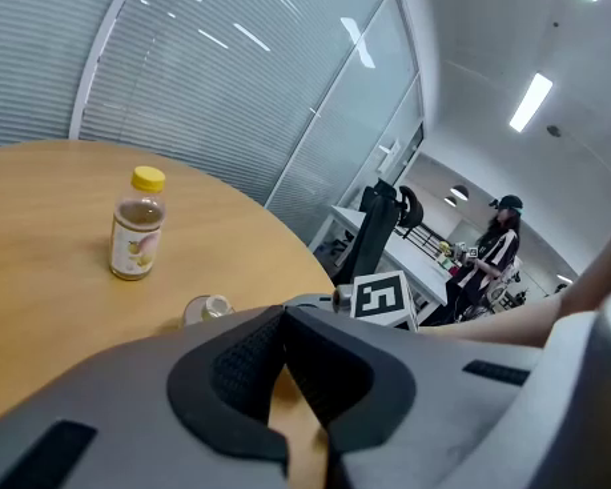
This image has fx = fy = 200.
Is point 228,147 in front of point 113,256, as seen from the camera? Nope.
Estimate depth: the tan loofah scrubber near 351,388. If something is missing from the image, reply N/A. N/A
Where in the image do you see any container, and how far from the camera (in cm)? If something is missing from the image, reply N/A. 209,307, 20.8 cm
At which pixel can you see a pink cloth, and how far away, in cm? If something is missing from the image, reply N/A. N/A
Point 159,221 further away than point 216,59? Nope.
